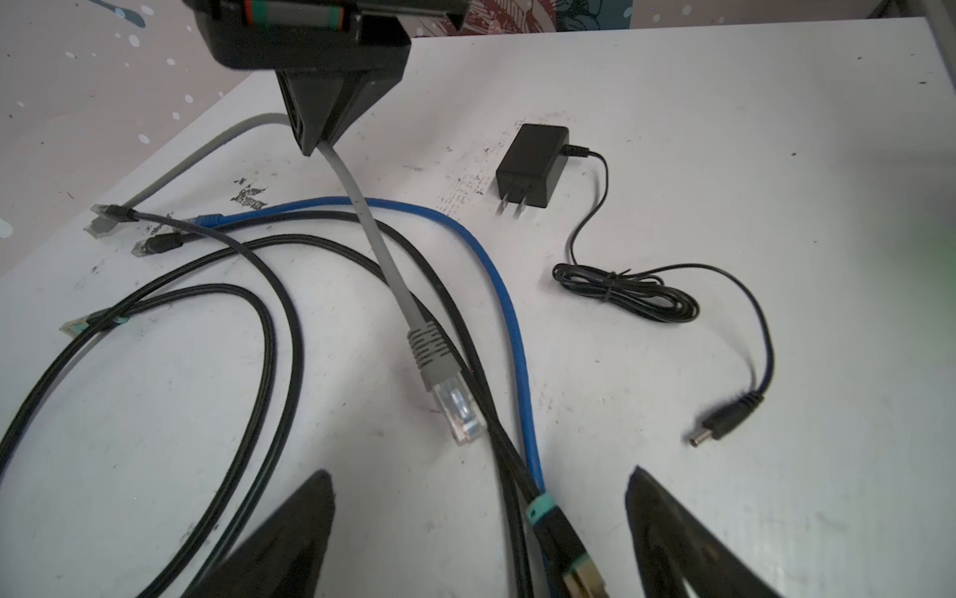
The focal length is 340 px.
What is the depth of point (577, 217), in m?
0.217
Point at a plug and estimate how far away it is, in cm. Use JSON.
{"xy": [533, 165], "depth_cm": 21.4}
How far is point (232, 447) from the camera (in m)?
0.183
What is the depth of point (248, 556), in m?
0.065
